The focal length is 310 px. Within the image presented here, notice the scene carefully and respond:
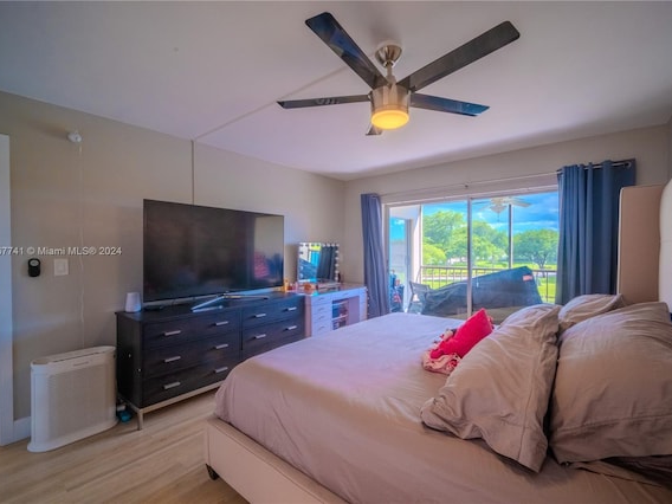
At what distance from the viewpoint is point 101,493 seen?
178cm

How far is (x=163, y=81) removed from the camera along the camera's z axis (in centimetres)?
209

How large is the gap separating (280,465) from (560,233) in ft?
10.6

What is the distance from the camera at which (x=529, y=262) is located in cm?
357

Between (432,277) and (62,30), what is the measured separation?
453 centimetres

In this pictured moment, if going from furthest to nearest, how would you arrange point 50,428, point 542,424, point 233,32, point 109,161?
point 109,161 → point 50,428 → point 233,32 → point 542,424

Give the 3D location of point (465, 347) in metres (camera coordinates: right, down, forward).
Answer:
(0.73, 0.53, 1.70)

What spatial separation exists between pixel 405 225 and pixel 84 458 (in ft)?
14.7

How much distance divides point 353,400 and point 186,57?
2046 millimetres

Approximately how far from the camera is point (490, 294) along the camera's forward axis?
3.80m

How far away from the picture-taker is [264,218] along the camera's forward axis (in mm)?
3568

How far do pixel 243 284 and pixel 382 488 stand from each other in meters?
2.61

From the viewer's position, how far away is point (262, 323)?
3149mm

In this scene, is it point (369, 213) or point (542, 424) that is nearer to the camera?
point (542, 424)

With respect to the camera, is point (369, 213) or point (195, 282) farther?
point (369, 213)

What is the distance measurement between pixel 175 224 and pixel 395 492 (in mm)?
2611

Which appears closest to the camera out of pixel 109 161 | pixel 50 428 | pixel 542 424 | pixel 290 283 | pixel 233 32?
pixel 542 424

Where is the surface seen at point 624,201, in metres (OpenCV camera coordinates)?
(2.02, -0.35, 2.09)

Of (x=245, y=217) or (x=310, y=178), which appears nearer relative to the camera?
(x=245, y=217)

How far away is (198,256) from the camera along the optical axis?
117 inches

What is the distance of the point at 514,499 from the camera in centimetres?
87

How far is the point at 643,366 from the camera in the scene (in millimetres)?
877

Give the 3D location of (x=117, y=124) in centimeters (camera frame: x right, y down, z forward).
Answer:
(-187, -109, 275)
